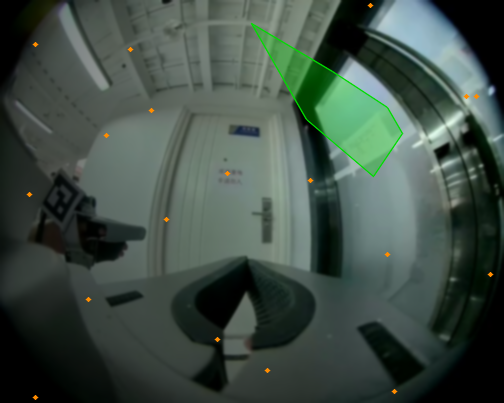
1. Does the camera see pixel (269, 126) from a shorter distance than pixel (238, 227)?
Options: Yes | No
No
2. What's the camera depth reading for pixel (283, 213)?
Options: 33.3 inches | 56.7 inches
33.3 inches
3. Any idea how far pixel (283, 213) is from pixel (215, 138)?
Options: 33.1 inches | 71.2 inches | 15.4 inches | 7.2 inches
33.1 inches
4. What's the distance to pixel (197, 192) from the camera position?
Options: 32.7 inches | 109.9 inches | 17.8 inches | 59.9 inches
32.7 inches
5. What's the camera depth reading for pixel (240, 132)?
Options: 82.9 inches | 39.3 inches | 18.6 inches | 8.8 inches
39.3 inches
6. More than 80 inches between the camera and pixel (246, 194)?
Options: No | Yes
No
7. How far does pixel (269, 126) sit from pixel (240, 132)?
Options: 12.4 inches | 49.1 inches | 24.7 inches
12.4 inches
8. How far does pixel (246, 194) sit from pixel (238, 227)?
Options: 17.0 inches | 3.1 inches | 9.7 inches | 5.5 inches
9.7 inches
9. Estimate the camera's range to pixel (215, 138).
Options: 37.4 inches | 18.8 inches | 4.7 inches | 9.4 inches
37.4 inches
